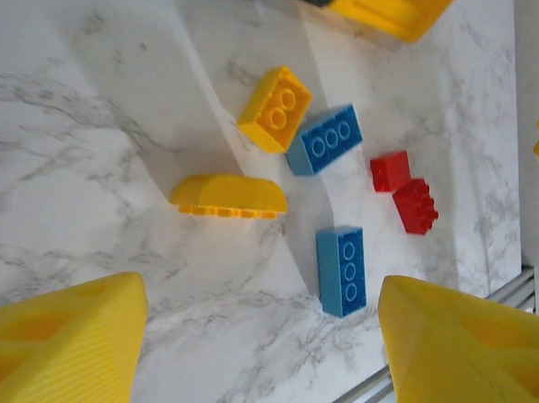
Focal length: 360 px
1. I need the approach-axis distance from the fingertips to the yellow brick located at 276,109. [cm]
15
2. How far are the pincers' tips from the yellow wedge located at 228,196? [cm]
10
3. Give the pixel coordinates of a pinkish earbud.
Can't see any pinkish earbud.
